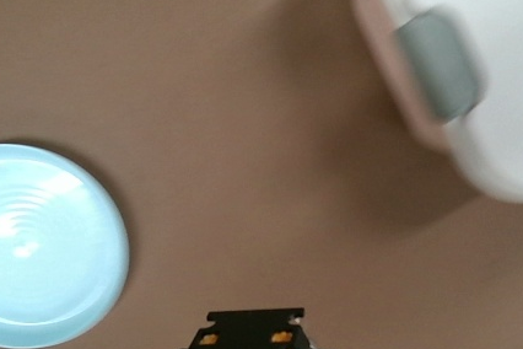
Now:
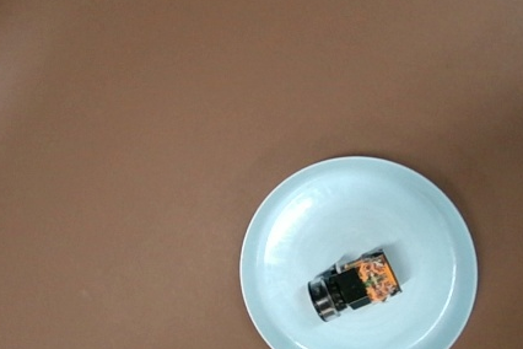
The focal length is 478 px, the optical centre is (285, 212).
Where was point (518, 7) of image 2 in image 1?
[164, 22]
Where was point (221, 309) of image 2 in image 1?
out of view
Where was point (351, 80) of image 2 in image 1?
[14, 70]
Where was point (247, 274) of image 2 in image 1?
out of view
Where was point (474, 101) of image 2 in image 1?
[128, 100]
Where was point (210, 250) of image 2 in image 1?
out of view
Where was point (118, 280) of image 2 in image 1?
out of view
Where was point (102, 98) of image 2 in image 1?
out of view
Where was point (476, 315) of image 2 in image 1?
[135, 283]
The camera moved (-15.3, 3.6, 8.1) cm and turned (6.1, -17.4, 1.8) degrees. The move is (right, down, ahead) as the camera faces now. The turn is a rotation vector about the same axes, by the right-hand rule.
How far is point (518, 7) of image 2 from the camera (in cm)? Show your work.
Match in image 1: (164, 22)
Lens distortion: small
Without the rotation = (164, 22) rotated by (-6.1, 17.4, -1.8) degrees = (309, 85)
Disparity in x = 309 - 518 = -209 px
Pixels from centre = 309 - 285 = 24 px
Depth = (focal length * move right - pixels from centre * move ahead) / disparity = (478 * (-15.3) - 24 * 8.1) / (-209) = (-7313.4 - 194.4) / (-209) = -7507.8 / (-209) = 35.9 cm
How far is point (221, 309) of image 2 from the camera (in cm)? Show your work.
Match in image 1: out of view, so can't triangulate
Estimated depth: about 41.7 cm
